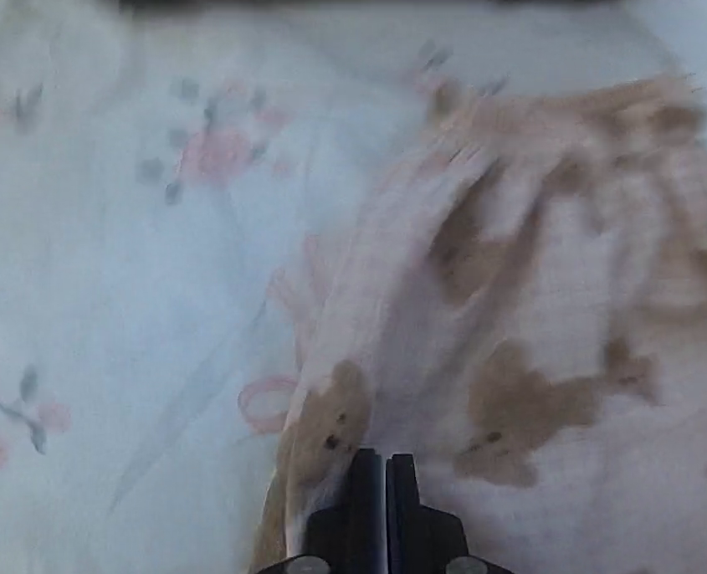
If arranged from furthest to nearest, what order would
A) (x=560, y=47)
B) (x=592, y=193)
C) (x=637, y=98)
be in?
(x=560, y=47), (x=637, y=98), (x=592, y=193)

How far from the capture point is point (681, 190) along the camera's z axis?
0.171m

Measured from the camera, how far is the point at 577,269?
148 mm

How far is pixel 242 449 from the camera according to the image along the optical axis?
12.5 cm

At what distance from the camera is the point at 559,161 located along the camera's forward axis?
15.7 centimetres

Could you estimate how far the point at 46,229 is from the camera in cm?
13.4

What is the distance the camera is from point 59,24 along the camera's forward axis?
15.2 cm

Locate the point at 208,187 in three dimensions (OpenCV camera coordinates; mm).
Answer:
(-43, -30, 149)

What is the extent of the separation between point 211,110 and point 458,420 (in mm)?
122

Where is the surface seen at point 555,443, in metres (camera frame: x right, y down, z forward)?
(0.057, 0.044, 0.133)

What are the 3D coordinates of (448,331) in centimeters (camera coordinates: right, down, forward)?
(2.5, 1.2, 13.4)

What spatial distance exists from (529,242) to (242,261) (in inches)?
3.27

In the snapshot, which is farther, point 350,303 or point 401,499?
point 350,303

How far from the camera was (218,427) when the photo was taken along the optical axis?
0.413 feet

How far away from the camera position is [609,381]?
141mm

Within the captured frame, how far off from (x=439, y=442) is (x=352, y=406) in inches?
1.28

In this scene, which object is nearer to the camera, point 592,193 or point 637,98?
point 592,193

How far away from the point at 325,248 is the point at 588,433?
0.095m

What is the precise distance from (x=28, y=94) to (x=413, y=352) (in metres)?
0.155

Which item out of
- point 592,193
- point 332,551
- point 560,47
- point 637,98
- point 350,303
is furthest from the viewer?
point 560,47

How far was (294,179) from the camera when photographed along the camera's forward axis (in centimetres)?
15.5

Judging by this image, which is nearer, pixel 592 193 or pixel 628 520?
pixel 628 520

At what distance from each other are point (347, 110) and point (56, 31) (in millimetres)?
115
